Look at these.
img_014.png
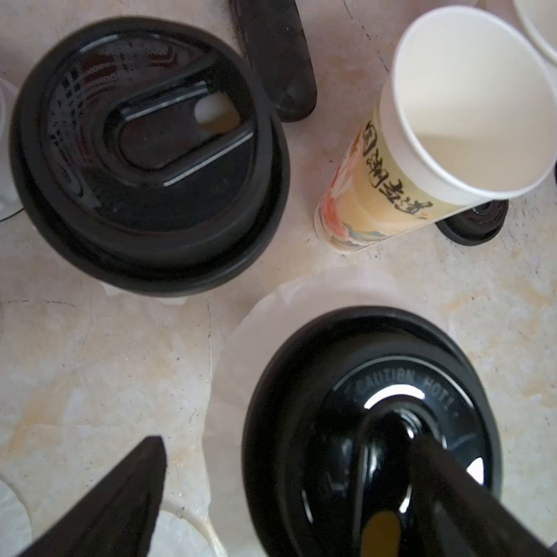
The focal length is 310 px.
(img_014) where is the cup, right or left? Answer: right
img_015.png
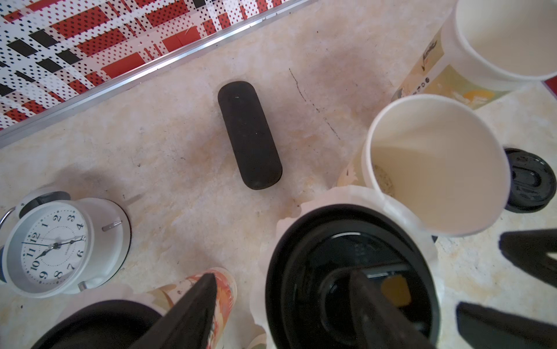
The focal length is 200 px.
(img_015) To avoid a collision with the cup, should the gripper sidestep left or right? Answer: left
